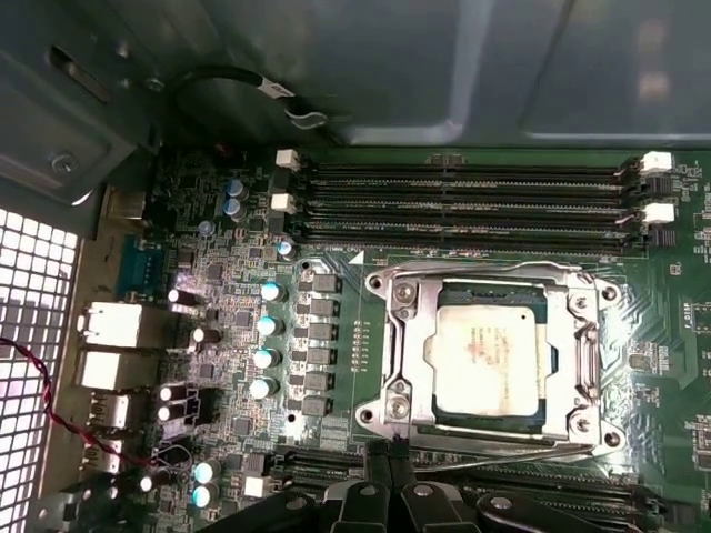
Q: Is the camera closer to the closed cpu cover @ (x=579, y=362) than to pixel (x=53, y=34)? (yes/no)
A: No.
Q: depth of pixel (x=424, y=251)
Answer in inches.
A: Its depth is about 7.5 inches.
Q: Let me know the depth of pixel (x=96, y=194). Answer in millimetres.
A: Approximately 182 millimetres.
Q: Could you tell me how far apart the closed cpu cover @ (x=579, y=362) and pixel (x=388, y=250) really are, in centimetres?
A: Around 8.8 centimetres.
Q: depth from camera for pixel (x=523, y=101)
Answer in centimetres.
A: 16.1 centimetres or so.
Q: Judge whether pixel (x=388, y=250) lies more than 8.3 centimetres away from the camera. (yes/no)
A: Yes.
